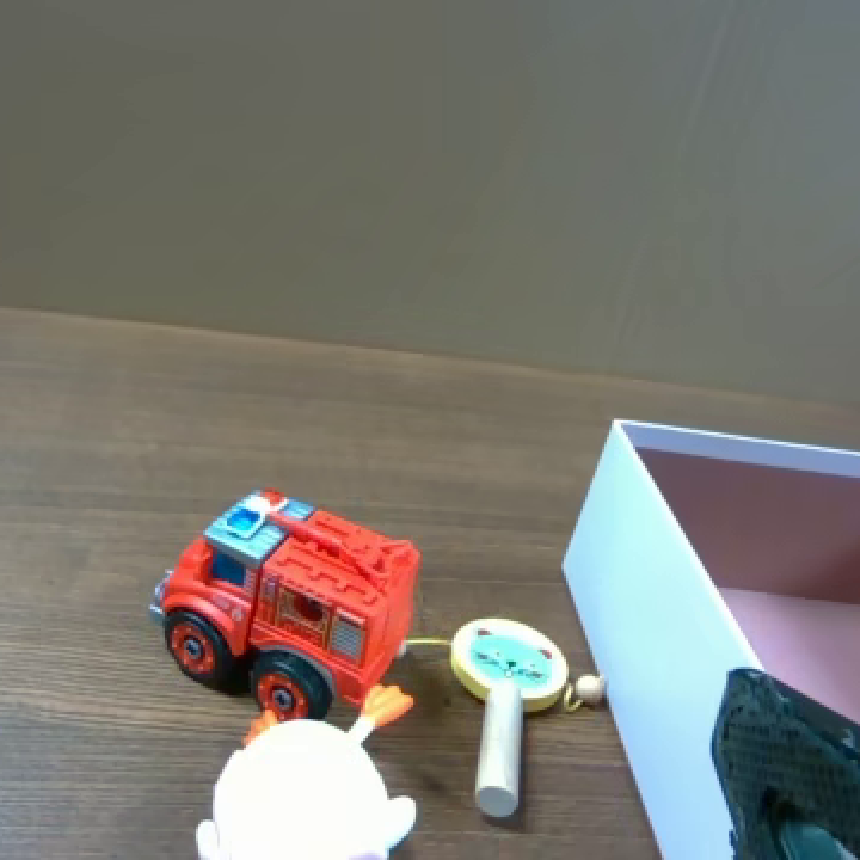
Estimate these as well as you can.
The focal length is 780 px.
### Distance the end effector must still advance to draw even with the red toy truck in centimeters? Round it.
Approx. 16cm.

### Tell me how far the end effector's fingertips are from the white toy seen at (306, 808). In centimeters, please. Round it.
Approx. 15cm.

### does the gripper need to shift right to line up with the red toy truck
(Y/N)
N.

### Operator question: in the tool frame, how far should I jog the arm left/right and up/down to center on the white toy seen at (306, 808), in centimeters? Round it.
1cm left and 12cm down.

